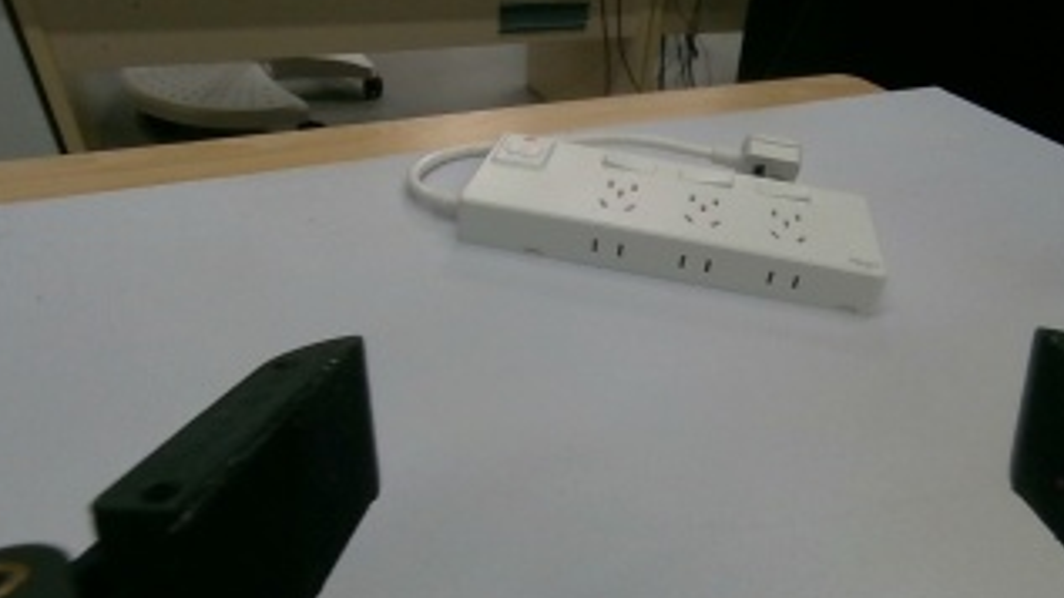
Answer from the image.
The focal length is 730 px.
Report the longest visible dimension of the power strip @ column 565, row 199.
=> about 0.209 m
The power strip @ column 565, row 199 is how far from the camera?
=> about 0.371 m
